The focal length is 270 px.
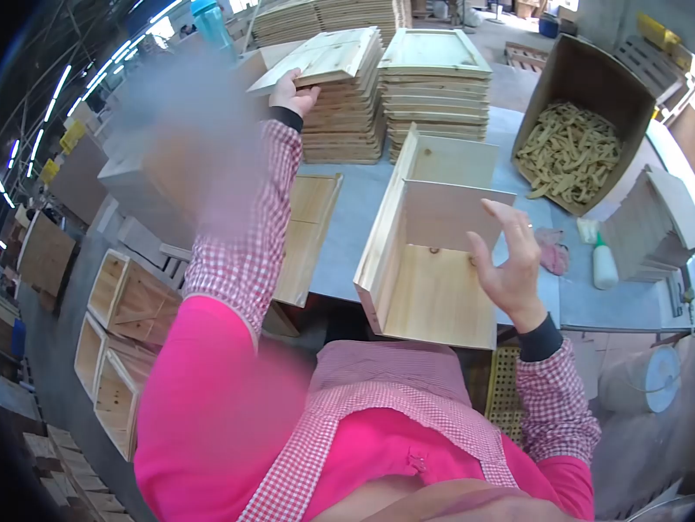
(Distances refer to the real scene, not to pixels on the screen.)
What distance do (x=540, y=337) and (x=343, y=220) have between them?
0.508m

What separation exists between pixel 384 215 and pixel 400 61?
39.1cm

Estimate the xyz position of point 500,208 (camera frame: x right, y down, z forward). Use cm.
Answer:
(17.1, -5.8, 26.2)

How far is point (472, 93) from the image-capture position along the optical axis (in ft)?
1.429

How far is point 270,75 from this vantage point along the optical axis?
0.425 m

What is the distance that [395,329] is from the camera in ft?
1.580

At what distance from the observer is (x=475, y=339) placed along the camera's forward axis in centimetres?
44.3

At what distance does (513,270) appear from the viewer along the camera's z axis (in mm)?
248

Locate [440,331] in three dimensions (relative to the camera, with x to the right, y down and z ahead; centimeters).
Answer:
(16.9, 13.2, 46.4)

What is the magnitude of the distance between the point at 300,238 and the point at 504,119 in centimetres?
78.5

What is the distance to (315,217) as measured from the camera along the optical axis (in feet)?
2.126

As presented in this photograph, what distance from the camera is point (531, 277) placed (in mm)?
246

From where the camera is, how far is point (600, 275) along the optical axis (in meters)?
0.402

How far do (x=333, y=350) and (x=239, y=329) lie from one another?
1.605ft

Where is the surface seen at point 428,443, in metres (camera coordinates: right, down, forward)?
(0.071, 0.177, 0.204)

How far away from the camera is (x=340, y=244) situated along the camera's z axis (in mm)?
626

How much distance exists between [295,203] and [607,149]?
0.843 meters

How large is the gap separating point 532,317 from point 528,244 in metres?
0.091
